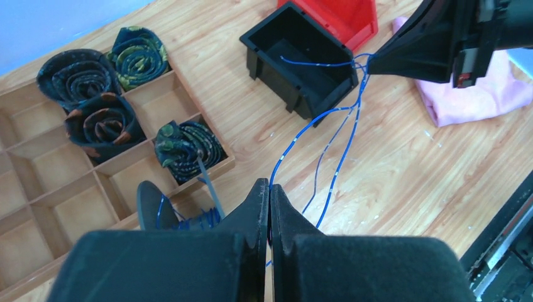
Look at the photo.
> Which horizontal direction does the wooden tray at column 67, row 196 take toward the black bin at column 306, row 50 in this image, right or left?
A) right B) left
A) right
> With the gripper camera view in mind, would the black bin at column 306, row 50 be narrower than 7 in?
A) No B) Yes
B) Yes
> The wooden tray at column 67, row 196 stays put; if you carried the red bin at column 347, row 17 there, would you move it right or left across the image?
A) right B) left
B) left
> Image-space vertical direction needed to move the black bin at column 306, row 50 onto the wooden tray at column 67, row 196: up or down?
A) up B) down
B) down
> In the image, to move the red bin at column 347, row 17 to the wooden tray at column 67, row 196, is the direction down or up?
A) down B) up
A) down
